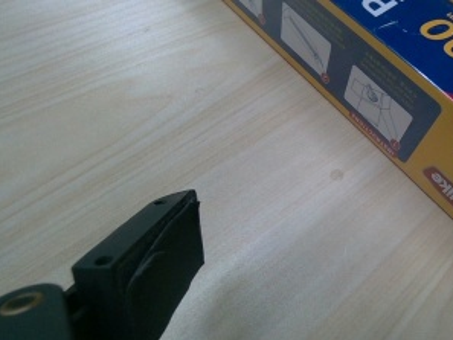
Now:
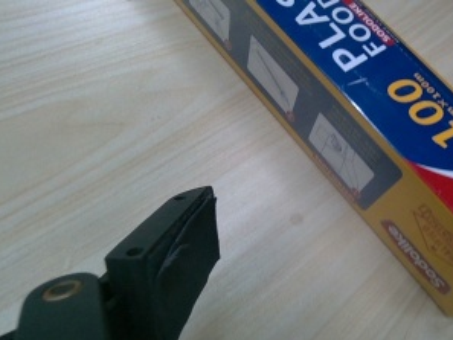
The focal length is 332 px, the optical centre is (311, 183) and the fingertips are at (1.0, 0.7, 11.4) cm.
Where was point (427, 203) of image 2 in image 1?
out of view
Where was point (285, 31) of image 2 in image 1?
out of view
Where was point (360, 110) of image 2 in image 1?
[393, 50]
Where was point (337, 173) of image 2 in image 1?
[375, 127]
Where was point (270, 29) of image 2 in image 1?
out of view
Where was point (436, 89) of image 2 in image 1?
out of view
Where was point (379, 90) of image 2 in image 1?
[410, 31]
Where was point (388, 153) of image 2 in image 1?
[424, 88]
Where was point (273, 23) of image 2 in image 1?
out of view
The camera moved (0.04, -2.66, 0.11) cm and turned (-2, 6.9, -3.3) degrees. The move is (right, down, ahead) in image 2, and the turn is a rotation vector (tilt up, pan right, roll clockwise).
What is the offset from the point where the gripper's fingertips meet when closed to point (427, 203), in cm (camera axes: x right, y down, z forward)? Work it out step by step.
Match in image 1: out of view, so can't triangulate
Depth ≈ 12.5 cm
Right of the camera = (x - centre x) · depth / focal length = (427 - 311) · 12.5 / 332 = 4.4 cm
Down from the camera = (y - centre y) · depth / focal length = (203 - 183) · 12.5 / 332 = 0.8 cm
From the fingertips = (right, down, depth) - fingertips = (4.4, 0.8, 12.5) - (1.0, 0.7, 11.4) = (3.4, 0.1, 1.1) cm
Between the fingers? maybe
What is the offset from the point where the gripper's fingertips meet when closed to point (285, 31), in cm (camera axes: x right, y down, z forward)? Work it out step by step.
Match in image 1: out of view, so can't triangulate
Depth ≈ 13.6 cm
Right of the camera = (x - centre x) · depth / focal length = (285 - 311) · 13.6 / 332 = -1.1 cm
Down from the camera = (y - centre y) · depth / focal length = (31 - 183) · 13.6 / 332 = -6.2 cm
From the fingertips = (right, down, depth) - fingertips = (-1.1, -6.2, 13.6) - (1.0, 0.7, 11.4) = (-2.1, -6.9, 2.2) cm
Between the fingers? no
